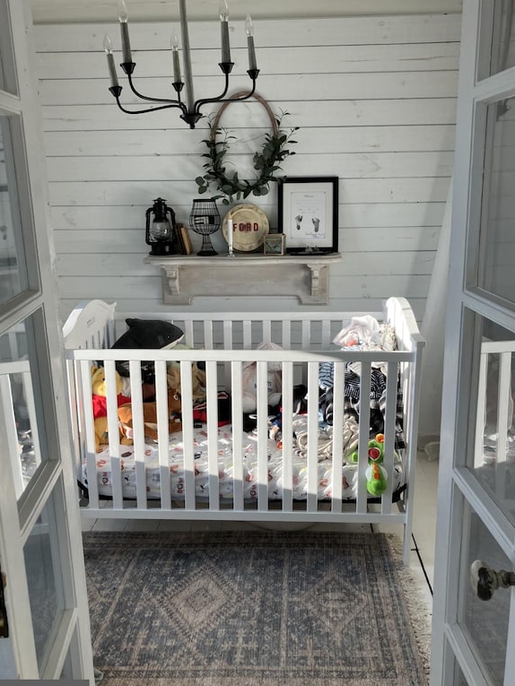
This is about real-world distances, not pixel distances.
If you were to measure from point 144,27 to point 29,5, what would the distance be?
6.35 feet

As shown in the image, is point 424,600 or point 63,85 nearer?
point 424,600

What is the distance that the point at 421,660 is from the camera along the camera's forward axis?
2.06 m

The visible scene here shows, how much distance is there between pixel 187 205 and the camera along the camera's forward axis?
3.27m

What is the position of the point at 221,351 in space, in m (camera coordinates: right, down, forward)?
(-0.14, 0.03, 2.48)

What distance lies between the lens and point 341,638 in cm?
215

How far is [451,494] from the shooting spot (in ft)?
4.20

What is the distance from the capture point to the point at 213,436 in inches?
98.2

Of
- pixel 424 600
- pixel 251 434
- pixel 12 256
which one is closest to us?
pixel 12 256

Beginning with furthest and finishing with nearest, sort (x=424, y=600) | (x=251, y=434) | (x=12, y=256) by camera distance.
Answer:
1. (x=251, y=434)
2. (x=424, y=600)
3. (x=12, y=256)

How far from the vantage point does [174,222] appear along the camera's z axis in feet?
10.7

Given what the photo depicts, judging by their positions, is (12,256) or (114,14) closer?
(12,256)

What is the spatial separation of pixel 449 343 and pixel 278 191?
6.89 feet

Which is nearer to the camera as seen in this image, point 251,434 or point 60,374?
point 60,374

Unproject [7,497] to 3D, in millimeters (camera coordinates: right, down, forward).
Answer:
(-348, 215, 911)

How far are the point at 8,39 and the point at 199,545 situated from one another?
2.14 meters

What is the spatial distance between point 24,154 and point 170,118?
7.03ft

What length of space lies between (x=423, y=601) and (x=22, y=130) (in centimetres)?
206

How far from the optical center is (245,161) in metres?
3.17

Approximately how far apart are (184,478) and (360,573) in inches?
30.1

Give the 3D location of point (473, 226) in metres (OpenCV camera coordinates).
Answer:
(0.38, -0.21, 1.16)

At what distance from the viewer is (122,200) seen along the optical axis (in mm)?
3249

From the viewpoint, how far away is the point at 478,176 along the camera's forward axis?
44.6 inches
